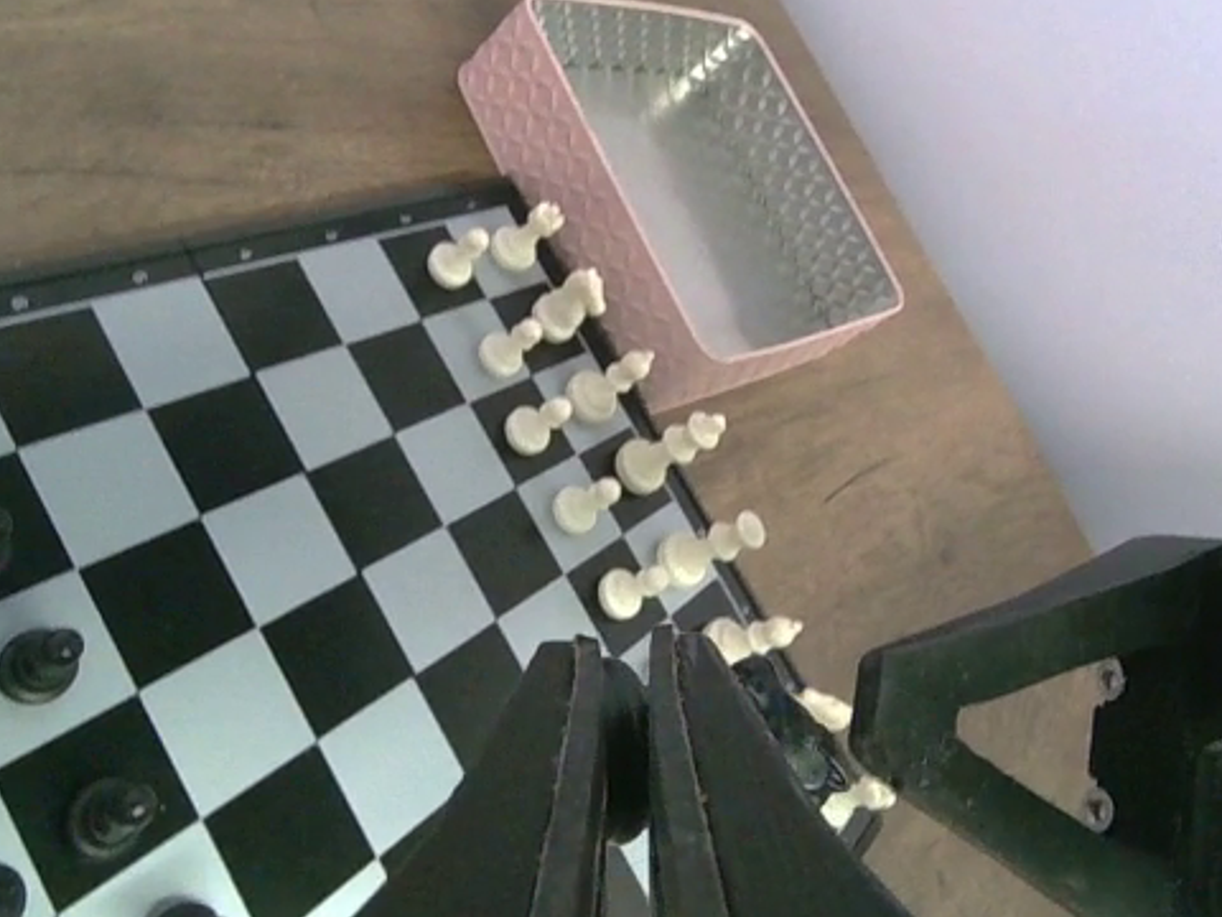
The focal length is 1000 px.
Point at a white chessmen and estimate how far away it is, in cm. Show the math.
Position in the image: (512, 243)
Endpoints: (498, 264), (555, 206)
Size in the image = √((555 − 498)² + (264 − 206)²) = 81 px
Physical size ≈ 3.0 cm
Distance = focal length × physical size / size in the image = 1000 × 3.0 / 81 = 37.0 cm
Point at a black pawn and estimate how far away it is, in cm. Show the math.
Position in the image: (36, 668)
Endpoints: (39, 630), (39, 701)
Size in the image = 701 − 630 = 71 px
Physical size ≈ 1.5 cm
Distance = focal length × physical size / size in the image = 1000 × 1.5 / 71 = 21.1 cm
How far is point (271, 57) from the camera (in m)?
0.363
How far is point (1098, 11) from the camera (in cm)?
61.3
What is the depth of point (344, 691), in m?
0.255
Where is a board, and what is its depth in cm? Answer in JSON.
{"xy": [235, 439], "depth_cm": 26.8}
